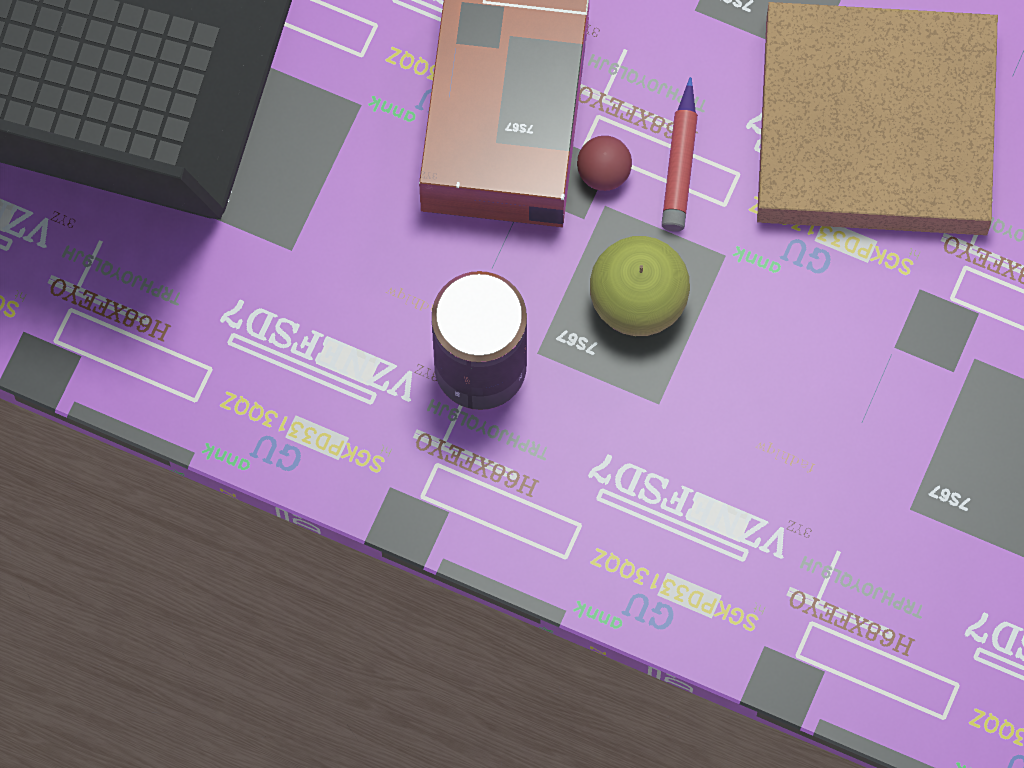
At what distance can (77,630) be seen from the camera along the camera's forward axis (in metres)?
4.128

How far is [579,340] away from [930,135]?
0.293 m

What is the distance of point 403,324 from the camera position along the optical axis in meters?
3.220

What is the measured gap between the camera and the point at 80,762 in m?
4.091

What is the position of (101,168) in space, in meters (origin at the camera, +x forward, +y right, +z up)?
(3.099, -0.284, 0.149)

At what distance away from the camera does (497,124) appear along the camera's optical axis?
319.9cm

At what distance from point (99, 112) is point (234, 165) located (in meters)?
0.107

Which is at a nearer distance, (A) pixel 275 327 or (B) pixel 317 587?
(A) pixel 275 327

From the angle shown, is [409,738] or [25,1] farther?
[409,738]

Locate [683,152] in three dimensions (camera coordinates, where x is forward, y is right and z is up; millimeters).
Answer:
(3241, 124, 167)

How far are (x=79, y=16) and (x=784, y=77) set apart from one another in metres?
0.516

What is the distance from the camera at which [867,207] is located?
3.211 meters

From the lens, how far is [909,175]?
126.70 inches

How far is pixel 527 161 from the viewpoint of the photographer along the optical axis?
319.1 centimetres

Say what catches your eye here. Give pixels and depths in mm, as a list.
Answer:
- box (878, 118): 3231 mm

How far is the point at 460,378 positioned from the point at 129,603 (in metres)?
1.070

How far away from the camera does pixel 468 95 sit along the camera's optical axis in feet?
10.518

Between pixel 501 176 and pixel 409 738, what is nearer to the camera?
pixel 501 176
